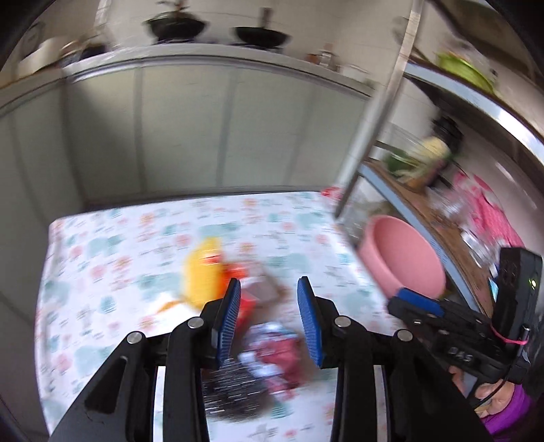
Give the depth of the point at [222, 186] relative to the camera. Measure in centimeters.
Close to 108.2 centimeters.
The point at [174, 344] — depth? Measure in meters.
Maybe 0.062 meters.
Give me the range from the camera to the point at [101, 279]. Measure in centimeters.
20.1 centimeters from the camera.
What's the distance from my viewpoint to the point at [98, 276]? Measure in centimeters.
I'd say 20.2 centimeters.
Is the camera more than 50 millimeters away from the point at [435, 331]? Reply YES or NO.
YES
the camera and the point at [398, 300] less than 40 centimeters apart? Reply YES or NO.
YES
